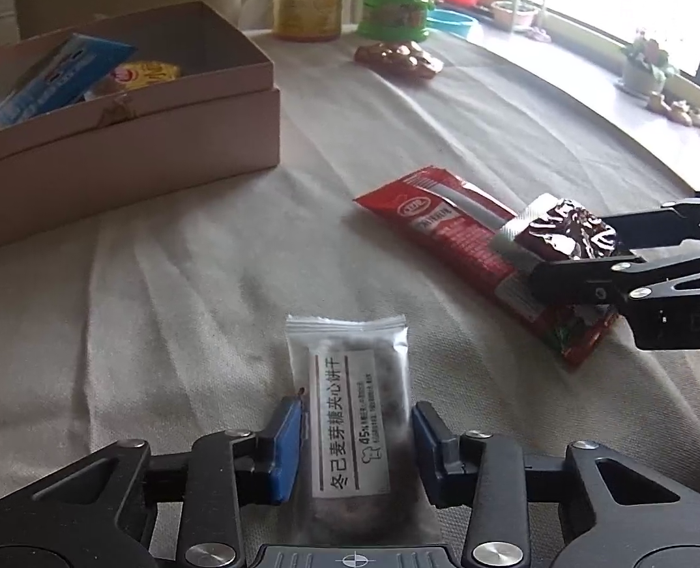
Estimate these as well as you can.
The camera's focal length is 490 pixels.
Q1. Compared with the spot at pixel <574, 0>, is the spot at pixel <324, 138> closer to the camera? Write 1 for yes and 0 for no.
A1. 1

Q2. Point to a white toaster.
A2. I'd need a view that shows the white toaster, and this one doesn't.

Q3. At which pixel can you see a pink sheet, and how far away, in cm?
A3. I can't see the pink sheet here.

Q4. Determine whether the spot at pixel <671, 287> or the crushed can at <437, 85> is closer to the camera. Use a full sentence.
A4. I can't find the crushed can in this picture.

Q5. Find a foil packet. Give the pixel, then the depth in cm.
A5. <560, 230>, 20.3 centimetres

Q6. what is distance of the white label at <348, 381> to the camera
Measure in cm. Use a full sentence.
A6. The distance from the camera to the white label at <348, 381> is 15.3 centimetres.

